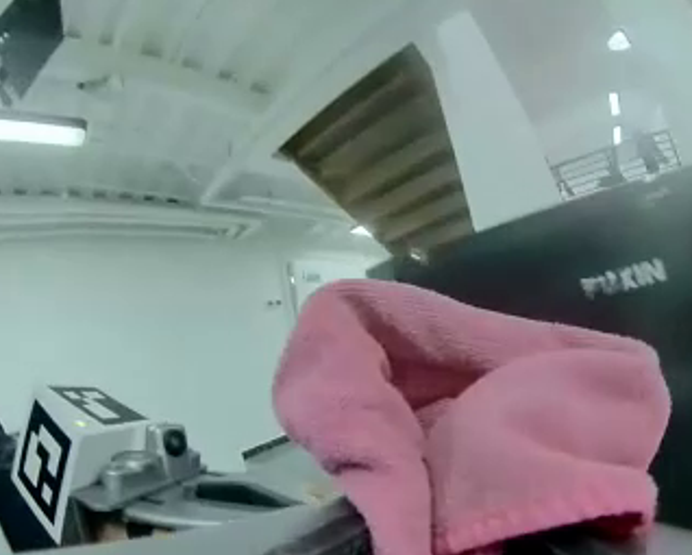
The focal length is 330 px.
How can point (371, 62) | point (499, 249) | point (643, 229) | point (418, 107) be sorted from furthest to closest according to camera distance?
point (418, 107), point (371, 62), point (499, 249), point (643, 229)

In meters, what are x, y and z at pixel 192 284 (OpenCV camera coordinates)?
(-1.504, 0.041, 3.254)

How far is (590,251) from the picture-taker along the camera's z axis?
185 millimetres

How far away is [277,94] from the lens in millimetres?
2136

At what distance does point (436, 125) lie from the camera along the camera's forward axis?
2.263 metres

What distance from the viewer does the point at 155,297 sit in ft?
9.762

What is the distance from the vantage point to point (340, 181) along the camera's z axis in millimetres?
2919

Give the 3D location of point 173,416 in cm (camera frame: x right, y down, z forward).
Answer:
(-159.7, 117.9, 276.6)

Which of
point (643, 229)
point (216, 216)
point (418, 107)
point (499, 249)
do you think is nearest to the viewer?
point (643, 229)

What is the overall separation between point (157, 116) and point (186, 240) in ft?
4.524

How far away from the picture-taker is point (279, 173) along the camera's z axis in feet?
9.334

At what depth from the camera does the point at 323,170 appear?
9.295 feet

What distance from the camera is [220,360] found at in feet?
10.653

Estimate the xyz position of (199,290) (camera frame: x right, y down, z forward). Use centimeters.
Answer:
(-145.1, 10.6, 328.2)

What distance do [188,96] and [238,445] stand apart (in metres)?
2.948

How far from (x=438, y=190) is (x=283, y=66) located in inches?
59.30

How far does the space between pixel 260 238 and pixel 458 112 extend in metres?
2.903

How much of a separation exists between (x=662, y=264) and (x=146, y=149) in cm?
304.5

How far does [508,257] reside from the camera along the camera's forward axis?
22.6cm

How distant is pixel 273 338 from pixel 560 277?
3712mm

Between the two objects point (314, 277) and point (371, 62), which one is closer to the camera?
point (371, 62)

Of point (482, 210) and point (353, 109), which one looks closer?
point (482, 210)

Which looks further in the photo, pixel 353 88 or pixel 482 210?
pixel 353 88
